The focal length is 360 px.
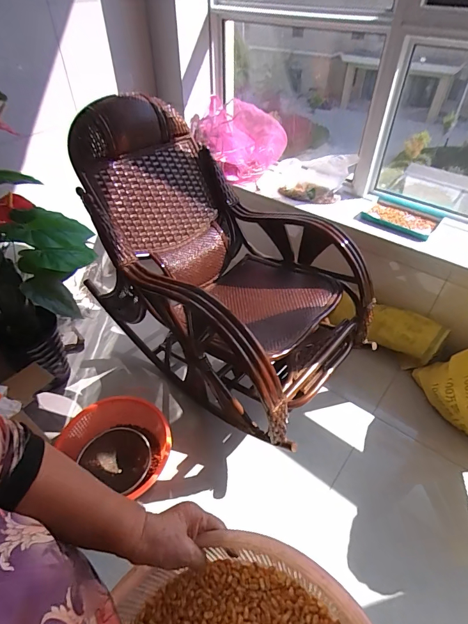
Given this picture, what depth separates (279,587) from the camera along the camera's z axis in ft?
1.464

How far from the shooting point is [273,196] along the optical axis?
1.564 m

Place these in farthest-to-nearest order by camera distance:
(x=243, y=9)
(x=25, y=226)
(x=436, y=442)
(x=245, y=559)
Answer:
1. (x=436, y=442)
2. (x=243, y=9)
3. (x=25, y=226)
4. (x=245, y=559)

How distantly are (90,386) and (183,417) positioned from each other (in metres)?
0.391

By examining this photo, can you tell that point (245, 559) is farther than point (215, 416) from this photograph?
No

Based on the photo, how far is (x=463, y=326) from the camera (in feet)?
4.656

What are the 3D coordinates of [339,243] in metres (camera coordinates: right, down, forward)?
(0.370, -0.238, 1.267)

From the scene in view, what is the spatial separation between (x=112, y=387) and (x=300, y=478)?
0.808 meters

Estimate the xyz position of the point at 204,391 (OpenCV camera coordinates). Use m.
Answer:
(-0.113, 0.309, 1.407)

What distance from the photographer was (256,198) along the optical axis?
1573 millimetres

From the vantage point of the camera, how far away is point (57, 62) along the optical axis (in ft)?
3.871

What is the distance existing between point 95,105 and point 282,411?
3.354 feet

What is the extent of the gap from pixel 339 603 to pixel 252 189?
1.505 meters

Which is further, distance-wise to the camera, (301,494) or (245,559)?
(301,494)

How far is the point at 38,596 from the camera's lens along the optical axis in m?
0.203

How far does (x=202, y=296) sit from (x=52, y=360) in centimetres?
69.1

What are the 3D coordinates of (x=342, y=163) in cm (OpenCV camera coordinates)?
(43.7, -60.0, 146.2)

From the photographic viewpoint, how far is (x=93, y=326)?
161.8 cm

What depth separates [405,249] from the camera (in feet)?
4.478

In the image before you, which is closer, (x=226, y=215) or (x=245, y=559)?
(x=245, y=559)

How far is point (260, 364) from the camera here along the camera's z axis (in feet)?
3.277

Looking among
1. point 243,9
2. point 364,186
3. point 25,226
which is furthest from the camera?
point 364,186

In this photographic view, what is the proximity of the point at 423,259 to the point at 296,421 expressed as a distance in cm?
76.6
